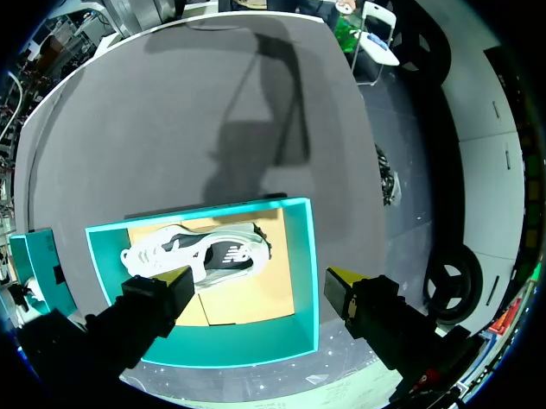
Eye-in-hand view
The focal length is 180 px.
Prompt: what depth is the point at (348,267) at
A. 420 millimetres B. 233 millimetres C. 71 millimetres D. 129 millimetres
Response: A. 420 millimetres

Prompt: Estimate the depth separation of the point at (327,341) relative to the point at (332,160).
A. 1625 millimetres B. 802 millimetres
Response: B. 802 millimetres

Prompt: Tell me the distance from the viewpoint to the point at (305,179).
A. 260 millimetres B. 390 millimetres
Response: B. 390 millimetres

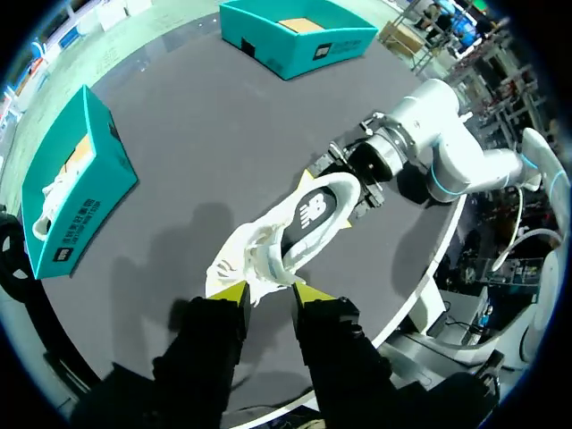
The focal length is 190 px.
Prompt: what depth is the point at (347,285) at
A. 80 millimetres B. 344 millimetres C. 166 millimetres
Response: B. 344 millimetres

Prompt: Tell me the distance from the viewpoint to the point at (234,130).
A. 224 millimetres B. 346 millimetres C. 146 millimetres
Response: B. 346 millimetres

